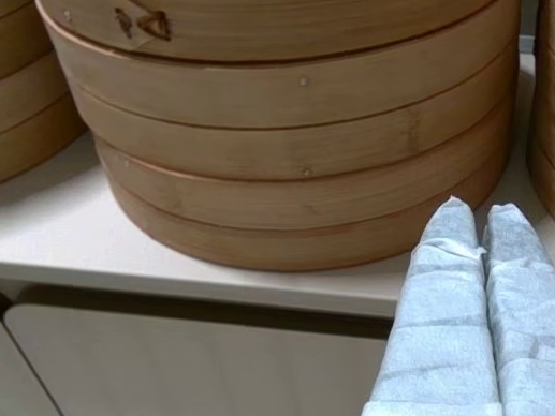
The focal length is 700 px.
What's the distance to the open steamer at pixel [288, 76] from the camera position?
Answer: Approximately 0.326 metres.
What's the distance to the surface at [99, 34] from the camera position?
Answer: Approximately 0.348 metres.
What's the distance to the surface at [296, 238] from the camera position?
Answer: Approximately 0.390 metres.
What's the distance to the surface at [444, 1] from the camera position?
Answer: Approximately 0.324 metres.
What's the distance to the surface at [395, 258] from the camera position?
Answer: Approximately 0.404 metres.
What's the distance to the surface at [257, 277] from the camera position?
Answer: Approximately 0.410 metres.
